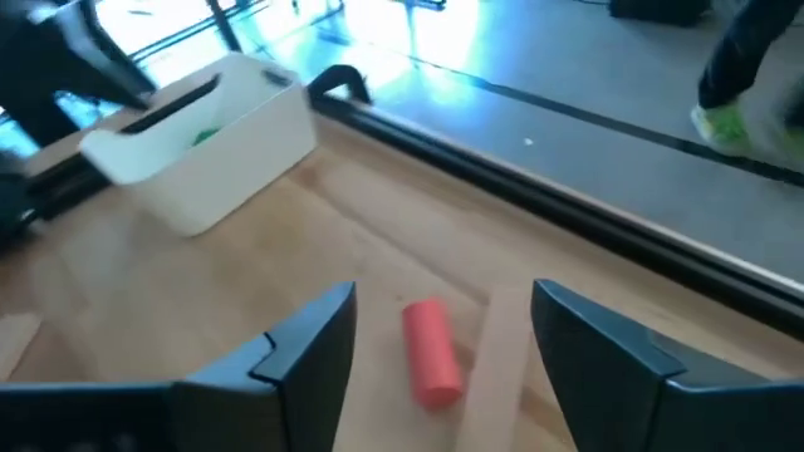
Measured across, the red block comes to 3.1 cm.
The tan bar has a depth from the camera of 27.3 cm.
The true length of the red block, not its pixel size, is 7.0 cm.
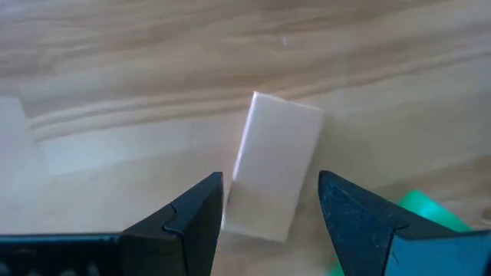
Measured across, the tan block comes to 3.1 cm.
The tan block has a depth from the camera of 10.8 cm.
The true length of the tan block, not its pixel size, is 6.2 cm.
